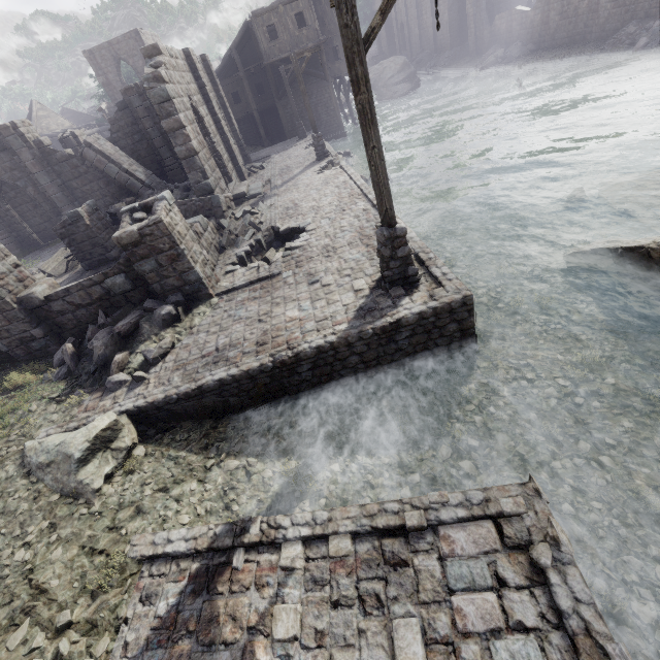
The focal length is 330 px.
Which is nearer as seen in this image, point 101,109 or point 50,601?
point 50,601

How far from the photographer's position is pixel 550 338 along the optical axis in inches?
279

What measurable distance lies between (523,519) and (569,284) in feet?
22.2

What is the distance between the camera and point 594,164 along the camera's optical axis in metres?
13.2

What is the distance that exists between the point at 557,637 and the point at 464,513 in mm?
1218

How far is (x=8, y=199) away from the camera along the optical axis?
19.8 meters

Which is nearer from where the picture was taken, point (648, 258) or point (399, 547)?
point (399, 547)

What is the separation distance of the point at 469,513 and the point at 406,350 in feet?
10.4

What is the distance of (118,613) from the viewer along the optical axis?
432 cm

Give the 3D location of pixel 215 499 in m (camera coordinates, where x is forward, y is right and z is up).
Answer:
(5.54, -1.93, -2.85)

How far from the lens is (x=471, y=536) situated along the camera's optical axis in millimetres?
3809

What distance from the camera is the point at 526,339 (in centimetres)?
720

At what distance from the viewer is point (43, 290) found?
29.3 feet

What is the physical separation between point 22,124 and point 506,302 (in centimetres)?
2537

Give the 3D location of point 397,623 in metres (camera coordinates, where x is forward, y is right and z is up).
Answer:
(3.45, 0.71, -3.07)

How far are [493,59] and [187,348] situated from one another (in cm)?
4315

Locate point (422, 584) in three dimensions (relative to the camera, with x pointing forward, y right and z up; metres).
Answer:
(3.65, 1.02, -2.81)

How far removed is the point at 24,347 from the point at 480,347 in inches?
475

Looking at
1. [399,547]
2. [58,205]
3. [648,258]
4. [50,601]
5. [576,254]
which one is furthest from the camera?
[58,205]

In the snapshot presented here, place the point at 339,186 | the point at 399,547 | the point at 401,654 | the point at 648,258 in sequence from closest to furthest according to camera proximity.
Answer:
the point at 401,654 → the point at 399,547 → the point at 648,258 → the point at 339,186

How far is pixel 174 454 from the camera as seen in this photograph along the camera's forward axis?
6191 millimetres

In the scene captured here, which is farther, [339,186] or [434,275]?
[339,186]

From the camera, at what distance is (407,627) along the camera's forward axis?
134 inches
